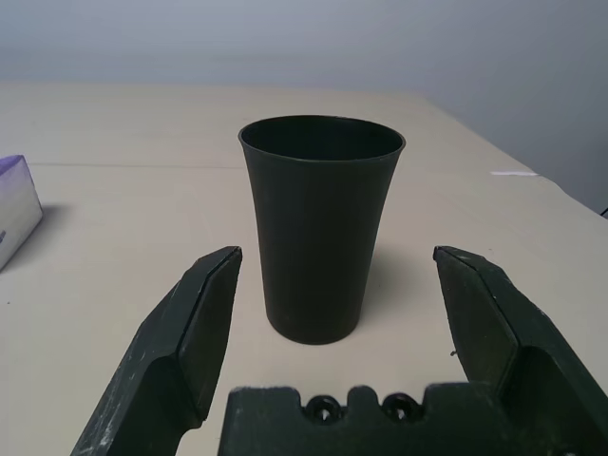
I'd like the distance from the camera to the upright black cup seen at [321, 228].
About 182mm.
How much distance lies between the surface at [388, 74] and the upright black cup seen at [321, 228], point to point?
About 1018mm.
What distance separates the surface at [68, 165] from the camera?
About 467mm.
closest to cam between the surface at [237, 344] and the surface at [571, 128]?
The surface at [237, 344].
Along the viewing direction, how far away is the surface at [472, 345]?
About 96mm.
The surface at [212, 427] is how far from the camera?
About 178mm.
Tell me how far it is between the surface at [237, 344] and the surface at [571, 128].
About 1515mm.
